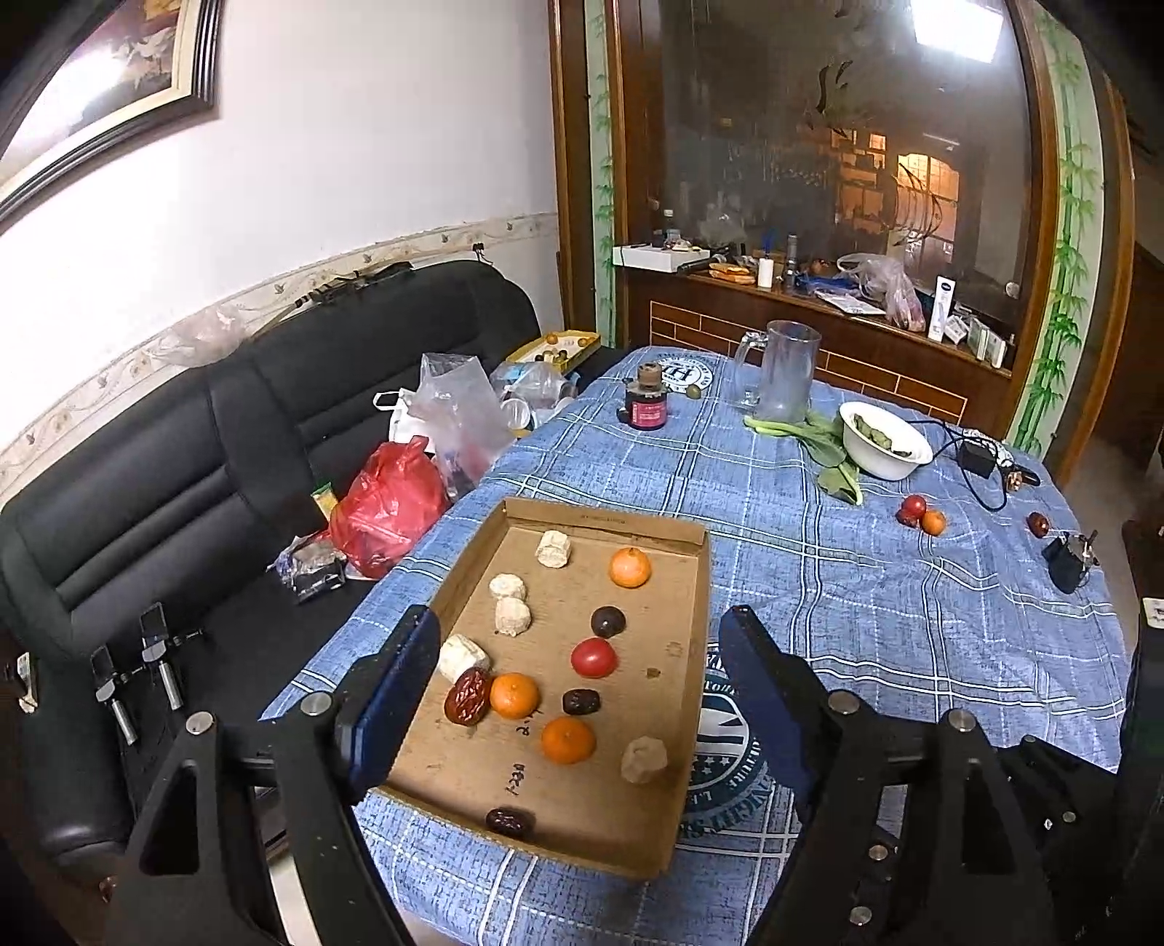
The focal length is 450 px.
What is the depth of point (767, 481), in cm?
50.8
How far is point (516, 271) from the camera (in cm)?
156.6
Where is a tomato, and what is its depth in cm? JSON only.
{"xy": [591, 658], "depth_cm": 30.4}
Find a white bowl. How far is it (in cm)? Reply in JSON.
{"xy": [866, 455], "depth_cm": 48.8}
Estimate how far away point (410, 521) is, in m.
0.774
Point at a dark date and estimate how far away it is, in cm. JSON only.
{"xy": [466, 701], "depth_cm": 26.9}
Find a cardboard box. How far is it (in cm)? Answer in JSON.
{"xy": [600, 822], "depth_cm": 22.6}
